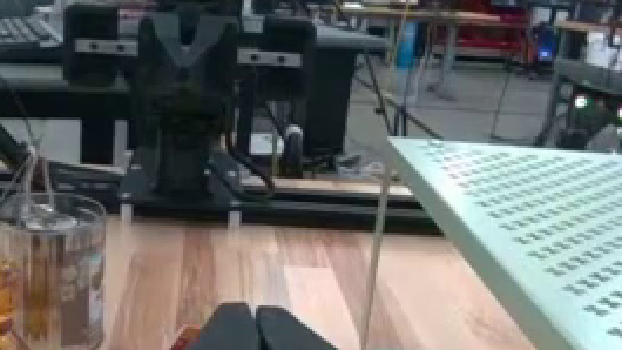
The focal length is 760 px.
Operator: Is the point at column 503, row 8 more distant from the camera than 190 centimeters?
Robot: yes
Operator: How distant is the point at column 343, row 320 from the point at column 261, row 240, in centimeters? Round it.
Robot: About 17 centimeters.
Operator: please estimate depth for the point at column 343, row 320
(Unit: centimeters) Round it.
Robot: Looks like 58 centimeters.
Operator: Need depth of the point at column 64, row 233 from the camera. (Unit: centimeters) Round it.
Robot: Depth: 44 centimeters.
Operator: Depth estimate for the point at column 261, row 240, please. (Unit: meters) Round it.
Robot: 0.73 meters.
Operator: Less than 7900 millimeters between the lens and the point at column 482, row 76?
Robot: yes
